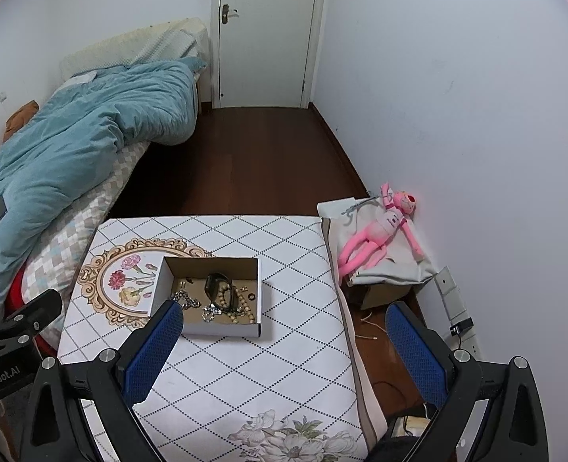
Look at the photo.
does the camera sit more than 200 mm from the surface at (96, 304)
A: Yes B: No
A: Yes
Range to the surface at (405, 59)?
A: 1559 mm B: 717 mm C: 330 mm
B: 717 mm
I'd like the distance from the camera to the surface at (419, 201).
A: 384 mm B: 810 mm C: 557 mm
B: 810 mm
which one is more distant the surface at (314, 67) or the surface at (336, 24)
A: the surface at (336, 24) B: the surface at (314, 67)
B: the surface at (314, 67)
Where along the depth axis is the surface at (190, 393), counting from the camera?
A: 303 mm B: 462 mm
A: 303 mm
Could you estimate how far the surface at (164, 416) is from the camera?
A: 537 mm B: 1082 mm C: 267 mm
C: 267 mm
